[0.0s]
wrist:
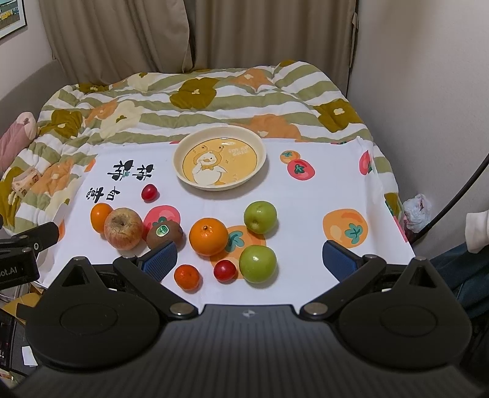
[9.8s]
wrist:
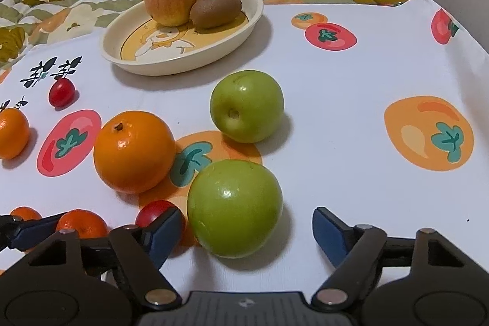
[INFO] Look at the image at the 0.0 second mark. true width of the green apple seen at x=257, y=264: 5.4 centimetres.
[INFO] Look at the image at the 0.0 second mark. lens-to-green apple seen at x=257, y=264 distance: 30.1 centimetres.
